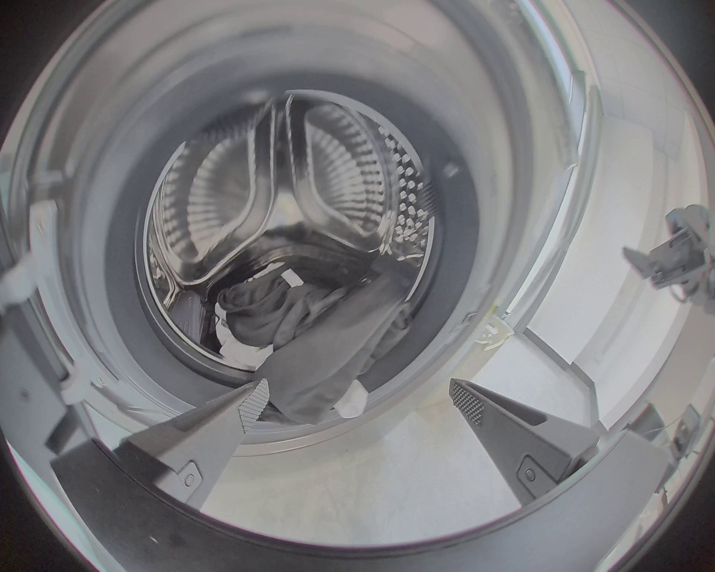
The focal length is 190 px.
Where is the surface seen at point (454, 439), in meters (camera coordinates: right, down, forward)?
(0.349, 0.545, 0.528)

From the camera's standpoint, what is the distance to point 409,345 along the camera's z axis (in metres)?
0.23

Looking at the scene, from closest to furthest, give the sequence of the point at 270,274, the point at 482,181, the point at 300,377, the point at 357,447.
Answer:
the point at 482,181 → the point at 300,377 → the point at 270,274 → the point at 357,447

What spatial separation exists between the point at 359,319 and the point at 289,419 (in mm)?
131

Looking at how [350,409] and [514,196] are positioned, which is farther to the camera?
[350,409]

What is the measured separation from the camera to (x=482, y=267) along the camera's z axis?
0.633 feet

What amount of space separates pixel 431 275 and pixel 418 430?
0.61 meters

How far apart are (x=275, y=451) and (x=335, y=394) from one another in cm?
13.5

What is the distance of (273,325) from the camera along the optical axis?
7.56 inches

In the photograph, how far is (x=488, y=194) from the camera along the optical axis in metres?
0.14

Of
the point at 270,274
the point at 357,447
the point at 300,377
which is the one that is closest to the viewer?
the point at 300,377

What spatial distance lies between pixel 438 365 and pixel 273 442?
0.26 metres

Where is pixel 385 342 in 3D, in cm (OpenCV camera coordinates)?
(3.6, 6.8, 22.5)

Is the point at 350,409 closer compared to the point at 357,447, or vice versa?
the point at 350,409

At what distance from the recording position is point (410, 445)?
0.48 meters

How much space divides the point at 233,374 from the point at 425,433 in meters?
0.65

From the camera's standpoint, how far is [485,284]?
0.708 ft

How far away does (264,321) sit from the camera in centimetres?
19.6

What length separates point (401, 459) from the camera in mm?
434

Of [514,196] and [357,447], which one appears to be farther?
[357,447]

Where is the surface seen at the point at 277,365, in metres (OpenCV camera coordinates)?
(-0.076, 0.078, 0.174)

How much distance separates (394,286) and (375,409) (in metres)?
0.19

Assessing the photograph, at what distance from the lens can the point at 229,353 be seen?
0.644ft
